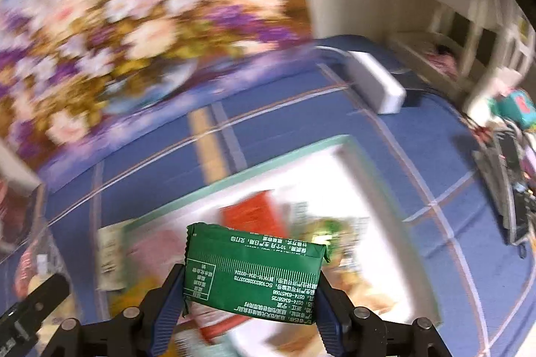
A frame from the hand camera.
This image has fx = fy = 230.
With +z pointing forward from the camera, does the flower painting at (105, 44) have the lesser z coordinate compared with the green packet at (250, 274)?
Answer: no
If you reflected this image in a mirror held along its side edge, would the reflection show the green packet at (250, 274) to the left or right of the flower painting at (105, 44)?
Answer: left
Of the flower painting at (105, 44) or the green packet at (250, 274), which one would someone be wrong to call the one on the right in this photo?
Answer: the flower painting
Trimming the picture strip by strip from its bottom, does the flower painting at (105, 44) survive longer than the green packet at (250, 274)?
Answer: yes
